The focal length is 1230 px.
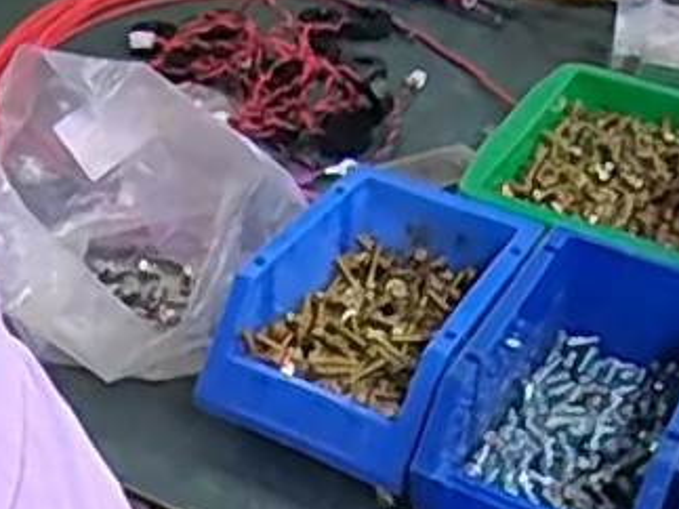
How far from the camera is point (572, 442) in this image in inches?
22.62

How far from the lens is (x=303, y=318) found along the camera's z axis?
1.941ft

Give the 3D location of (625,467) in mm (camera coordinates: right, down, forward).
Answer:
(131, 98, 563)

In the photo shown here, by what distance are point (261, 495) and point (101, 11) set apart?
0.51 m

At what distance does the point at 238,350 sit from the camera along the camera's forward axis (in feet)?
1.84

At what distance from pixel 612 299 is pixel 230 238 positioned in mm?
193

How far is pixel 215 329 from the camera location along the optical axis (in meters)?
0.57

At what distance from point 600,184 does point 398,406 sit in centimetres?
22.7

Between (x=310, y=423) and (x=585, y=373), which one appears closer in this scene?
(x=310, y=423)

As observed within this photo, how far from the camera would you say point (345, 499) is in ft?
1.79

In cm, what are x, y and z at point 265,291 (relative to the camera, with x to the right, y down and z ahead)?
(-3.6, 1.8, 59.7)

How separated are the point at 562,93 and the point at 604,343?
0.662 feet

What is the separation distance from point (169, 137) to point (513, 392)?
0.702ft

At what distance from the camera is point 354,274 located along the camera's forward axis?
24.98 inches

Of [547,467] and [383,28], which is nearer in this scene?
[547,467]

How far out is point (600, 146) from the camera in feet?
2.37

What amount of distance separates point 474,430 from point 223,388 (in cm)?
11.7

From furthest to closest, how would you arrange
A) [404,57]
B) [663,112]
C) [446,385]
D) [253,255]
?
[404,57], [663,112], [253,255], [446,385]

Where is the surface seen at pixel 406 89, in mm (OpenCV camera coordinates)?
(48, -117, 871)

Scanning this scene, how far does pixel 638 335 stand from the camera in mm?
611

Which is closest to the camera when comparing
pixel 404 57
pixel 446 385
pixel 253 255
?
pixel 446 385

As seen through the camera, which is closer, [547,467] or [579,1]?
[547,467]

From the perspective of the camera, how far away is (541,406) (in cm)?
59.3
